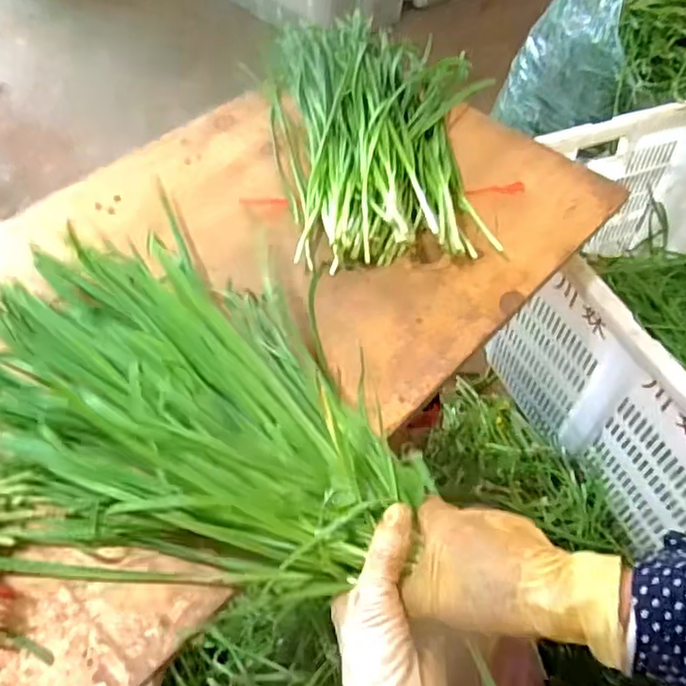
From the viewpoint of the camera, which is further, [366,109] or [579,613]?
[366,109]

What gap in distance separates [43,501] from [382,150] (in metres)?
0.452

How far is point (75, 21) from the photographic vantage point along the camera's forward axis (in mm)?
2308

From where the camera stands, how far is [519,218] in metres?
0.675

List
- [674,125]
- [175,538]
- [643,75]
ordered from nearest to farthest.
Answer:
1. [175,538]
2. [674,125]
3. [643,75]

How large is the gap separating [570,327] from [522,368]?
0.171 meters

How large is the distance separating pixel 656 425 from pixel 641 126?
0.499 meters

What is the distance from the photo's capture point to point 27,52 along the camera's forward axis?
215.9cm

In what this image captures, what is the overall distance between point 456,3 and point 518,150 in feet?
5.971

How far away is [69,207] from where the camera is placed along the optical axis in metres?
0.661

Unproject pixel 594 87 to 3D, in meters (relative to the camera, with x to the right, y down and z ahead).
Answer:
(0.525, -0.532, 1.273)

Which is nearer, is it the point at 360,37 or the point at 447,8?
the point at 360,37

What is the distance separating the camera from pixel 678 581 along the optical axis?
0.283 metres

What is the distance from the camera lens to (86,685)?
0.391 m

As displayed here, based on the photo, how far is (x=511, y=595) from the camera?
0.316 meters

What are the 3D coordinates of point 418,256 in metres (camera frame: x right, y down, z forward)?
(0.078, -0.089, 0.632)

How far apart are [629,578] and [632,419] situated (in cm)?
50.3

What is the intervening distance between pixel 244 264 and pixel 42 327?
0.619 ft

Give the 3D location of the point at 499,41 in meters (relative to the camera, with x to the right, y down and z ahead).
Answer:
(0.552, -1.060, 2.149)

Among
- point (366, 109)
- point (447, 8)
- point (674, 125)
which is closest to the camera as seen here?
point (366, 109)

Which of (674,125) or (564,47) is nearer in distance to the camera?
(674,125)

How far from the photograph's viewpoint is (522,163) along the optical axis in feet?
2.404

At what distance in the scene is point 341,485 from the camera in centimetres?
39.0
